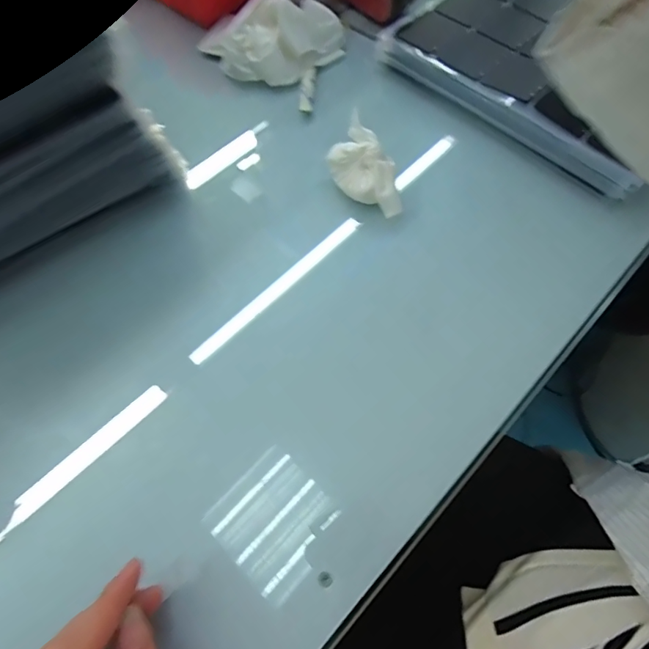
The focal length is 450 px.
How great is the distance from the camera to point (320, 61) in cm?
46.6

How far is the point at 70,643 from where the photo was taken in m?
0.20

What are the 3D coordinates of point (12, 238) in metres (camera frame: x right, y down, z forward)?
(-0.268, -0.074, 0.385)

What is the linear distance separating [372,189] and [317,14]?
23.1 centimetres

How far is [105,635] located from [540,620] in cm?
27.9

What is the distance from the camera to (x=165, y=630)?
24.4 cm

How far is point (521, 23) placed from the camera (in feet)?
1.51

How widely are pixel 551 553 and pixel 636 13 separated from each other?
359 mm

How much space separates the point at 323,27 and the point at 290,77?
0.07 meters

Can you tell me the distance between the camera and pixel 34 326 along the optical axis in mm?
510

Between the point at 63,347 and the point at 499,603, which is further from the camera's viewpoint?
the point at 63,347

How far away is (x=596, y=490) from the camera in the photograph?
38.2cm

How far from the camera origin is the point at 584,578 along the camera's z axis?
0.33m

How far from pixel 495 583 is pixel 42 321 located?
527mm

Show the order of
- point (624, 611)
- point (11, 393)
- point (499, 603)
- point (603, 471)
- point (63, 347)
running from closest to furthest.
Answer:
1. point (624, 611)
2. point (499, 603)
3. point (603, 471)
4. point (11, 393)
5. point (63, 347)

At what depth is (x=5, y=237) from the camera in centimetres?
37.8

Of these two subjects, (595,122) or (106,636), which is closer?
(106,636)

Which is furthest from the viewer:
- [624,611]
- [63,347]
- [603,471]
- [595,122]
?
[63,347]

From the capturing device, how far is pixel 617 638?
0.950 feet

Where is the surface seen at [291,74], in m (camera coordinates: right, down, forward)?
(-0.033, -0.252, 0.450)

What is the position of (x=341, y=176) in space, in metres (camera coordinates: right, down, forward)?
(0.014, -0.125, 0.379)

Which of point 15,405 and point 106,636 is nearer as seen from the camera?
point 106,636

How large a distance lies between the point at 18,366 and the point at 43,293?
0.278ft
